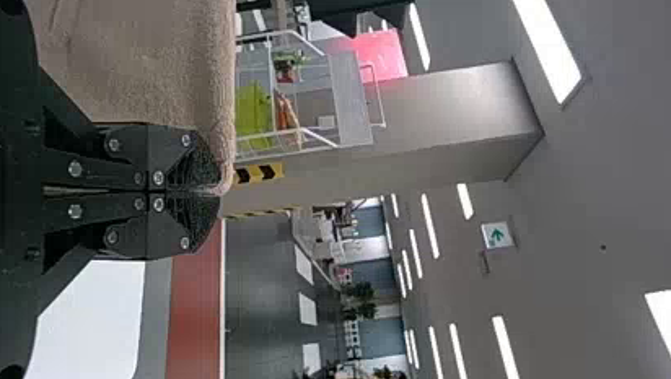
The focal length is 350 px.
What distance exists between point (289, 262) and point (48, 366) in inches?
233.27

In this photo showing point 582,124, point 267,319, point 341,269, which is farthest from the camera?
point 341,269

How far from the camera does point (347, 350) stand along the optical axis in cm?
964.5

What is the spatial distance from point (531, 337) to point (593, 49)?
2.48 meters

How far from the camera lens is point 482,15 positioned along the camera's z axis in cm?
326.0

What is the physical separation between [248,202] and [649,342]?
279.3 cm

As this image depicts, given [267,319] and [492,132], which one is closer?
[492,132]

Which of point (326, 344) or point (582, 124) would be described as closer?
point (582, 124)

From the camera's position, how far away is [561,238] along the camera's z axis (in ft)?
8.20

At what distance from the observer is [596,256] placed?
7.031 feet

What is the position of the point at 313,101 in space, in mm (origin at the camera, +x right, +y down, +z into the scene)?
(-175, -706, 2842)

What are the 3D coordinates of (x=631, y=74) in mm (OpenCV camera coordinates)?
(1455, -569, 1708)

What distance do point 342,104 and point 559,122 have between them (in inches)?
57.24

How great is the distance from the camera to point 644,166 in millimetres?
1710

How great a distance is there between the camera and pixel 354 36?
263.5 centimetres

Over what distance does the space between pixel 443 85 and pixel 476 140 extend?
53.5 centimetres

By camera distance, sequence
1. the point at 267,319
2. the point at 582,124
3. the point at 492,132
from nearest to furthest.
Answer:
the point at 582,124
the point at 492,132
the point at 267,319

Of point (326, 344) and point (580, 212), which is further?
point (326, 344)

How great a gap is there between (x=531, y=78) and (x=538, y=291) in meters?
1.74

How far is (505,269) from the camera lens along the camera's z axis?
353.7 centimetres

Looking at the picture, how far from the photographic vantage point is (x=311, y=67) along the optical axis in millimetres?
2664

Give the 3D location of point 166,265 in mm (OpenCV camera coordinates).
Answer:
(-1132, 515, 2379)

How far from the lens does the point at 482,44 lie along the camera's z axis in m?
3.37
